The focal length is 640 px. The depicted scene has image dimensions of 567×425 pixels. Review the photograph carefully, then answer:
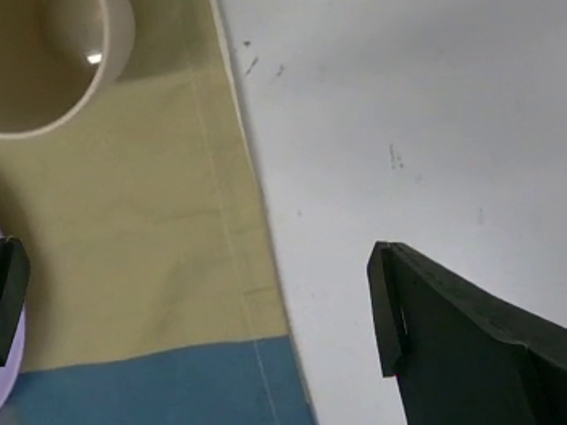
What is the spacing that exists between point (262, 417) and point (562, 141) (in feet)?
0.72

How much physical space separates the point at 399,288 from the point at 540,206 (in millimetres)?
230

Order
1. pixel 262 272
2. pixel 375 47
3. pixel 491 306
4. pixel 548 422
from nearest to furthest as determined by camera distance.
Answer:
pixel 548 422, pixel 491 306, pixel 375 47, pixel 262 272

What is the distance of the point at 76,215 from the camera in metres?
0.34

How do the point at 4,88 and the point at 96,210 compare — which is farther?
the point at 96,210

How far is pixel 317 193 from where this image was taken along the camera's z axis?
13.23 inches

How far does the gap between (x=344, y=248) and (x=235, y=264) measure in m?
0.06

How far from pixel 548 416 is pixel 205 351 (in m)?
0.30

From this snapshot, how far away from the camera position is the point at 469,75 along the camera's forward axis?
319 millimetres

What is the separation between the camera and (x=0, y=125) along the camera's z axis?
0.23 m

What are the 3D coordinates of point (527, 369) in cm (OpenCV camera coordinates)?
(3.0, 1.9, 8.4)

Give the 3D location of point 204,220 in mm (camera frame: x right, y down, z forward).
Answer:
(-43, 4, 338)

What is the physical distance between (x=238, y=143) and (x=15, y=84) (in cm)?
11.4

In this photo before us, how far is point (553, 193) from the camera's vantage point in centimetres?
33.7

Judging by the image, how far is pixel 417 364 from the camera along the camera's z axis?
12.7cm

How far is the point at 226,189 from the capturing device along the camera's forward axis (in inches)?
13.13

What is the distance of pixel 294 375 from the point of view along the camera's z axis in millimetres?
365

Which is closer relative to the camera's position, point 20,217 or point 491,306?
point 491,306

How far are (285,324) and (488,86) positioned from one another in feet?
0.54

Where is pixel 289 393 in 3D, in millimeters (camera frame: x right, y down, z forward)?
(3, 102, 369)

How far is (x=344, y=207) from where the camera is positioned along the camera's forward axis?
33.9 centimetres

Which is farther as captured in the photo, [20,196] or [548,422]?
[20,196]

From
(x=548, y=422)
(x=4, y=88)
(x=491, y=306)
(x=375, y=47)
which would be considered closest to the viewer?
(x=548, y=422)
